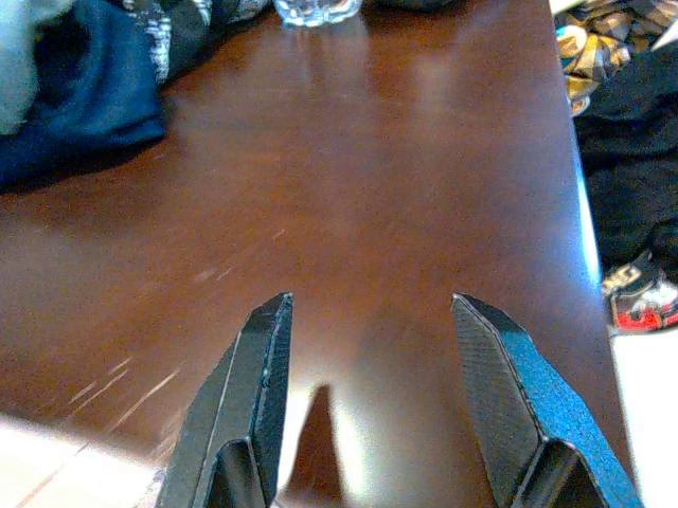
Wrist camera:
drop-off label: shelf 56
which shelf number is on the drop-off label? 56
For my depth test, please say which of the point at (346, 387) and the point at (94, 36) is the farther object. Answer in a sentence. That's the point at (94, 36).
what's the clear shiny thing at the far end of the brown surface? something made of clear glass or plastic
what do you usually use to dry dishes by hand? a dish towel
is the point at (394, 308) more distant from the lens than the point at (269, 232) No
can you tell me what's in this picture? a robot gripper is held over a shiny dark brown tabletop with some dark blue fabric and a clear glass-like object at the far side, and a person's clothes and shoe partly visible on the right.
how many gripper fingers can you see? two
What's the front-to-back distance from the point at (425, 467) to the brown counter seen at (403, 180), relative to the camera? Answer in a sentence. My estimate is 4.0 inches.
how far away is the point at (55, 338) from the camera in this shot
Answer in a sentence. It's about 7.0 inches away.
